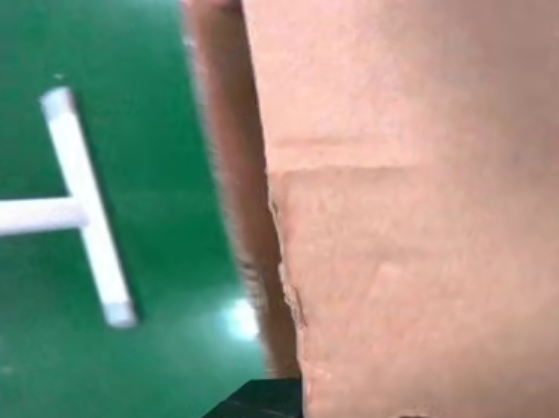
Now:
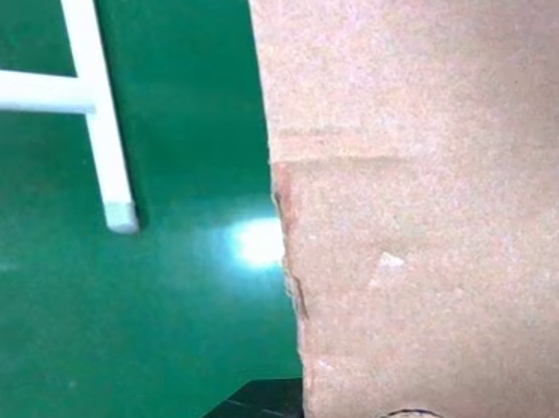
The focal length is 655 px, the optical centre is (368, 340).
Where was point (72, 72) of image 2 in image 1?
[65, 192]
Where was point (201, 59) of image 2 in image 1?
[178, 168]
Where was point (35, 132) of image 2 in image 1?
[35, 247]
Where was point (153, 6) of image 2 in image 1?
[131, 128]
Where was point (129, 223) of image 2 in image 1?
[128, 319]
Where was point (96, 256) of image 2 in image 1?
[98, 352]
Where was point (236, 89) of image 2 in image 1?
[211, 190]
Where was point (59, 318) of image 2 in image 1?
[69, 412]
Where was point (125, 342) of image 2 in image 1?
out of view
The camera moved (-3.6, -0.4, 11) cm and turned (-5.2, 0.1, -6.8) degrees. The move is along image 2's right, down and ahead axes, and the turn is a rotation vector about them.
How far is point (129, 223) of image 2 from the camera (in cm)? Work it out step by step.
Match in image 1: (128, 319)
Lens distortion: small
Corrected for the turn = (128, 319) rotated by (5.2, -0.1, 6.8) degrees = (132, 231)
Parallax in y = 231 - 223 = 8 px, too small to triangulate
Depth by eye: about 126.2 cm
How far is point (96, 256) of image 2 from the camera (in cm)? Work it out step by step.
Match in image 1: (98, 352)
Lens distortion: small
Corrected for the turn = (98, 352) rotated by (5.2, -0.1, 6.8) degrees = (99, 260)
Parallax in y = 260 - 256 = 4 px, too small to triangulate
Depth by eye: about 134.1 cm
